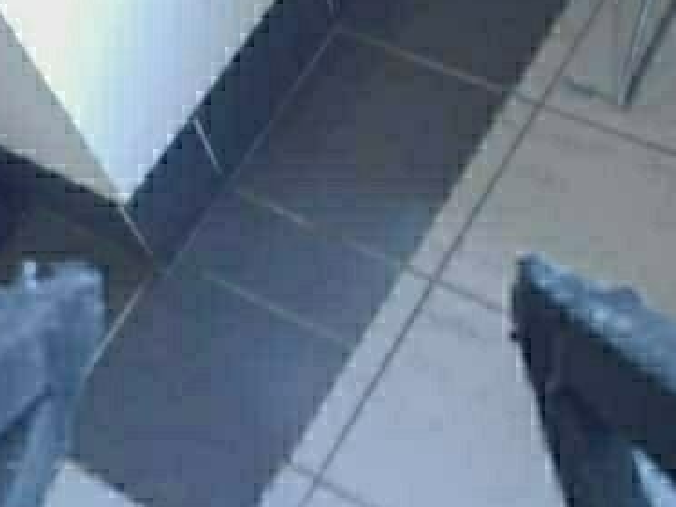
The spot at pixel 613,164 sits 141.1 cm from the camera.
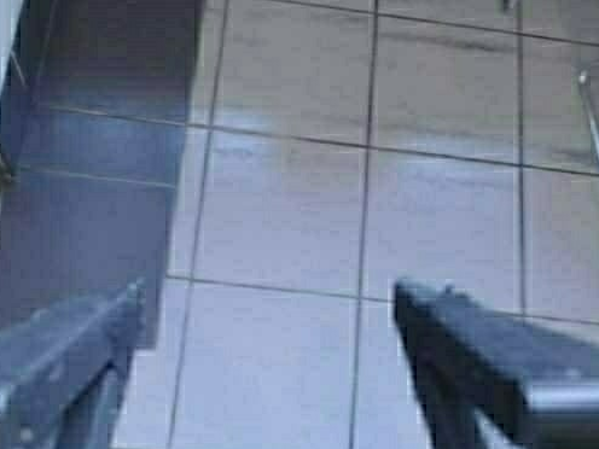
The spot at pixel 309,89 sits 142.1 cm from the camera.
